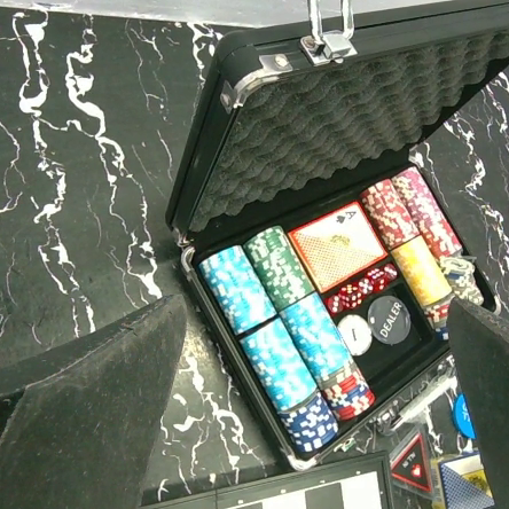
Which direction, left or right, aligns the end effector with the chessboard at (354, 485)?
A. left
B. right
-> B. right
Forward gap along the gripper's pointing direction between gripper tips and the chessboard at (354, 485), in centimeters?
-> 1.2 cm
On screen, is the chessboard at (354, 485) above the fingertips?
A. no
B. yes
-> A. no
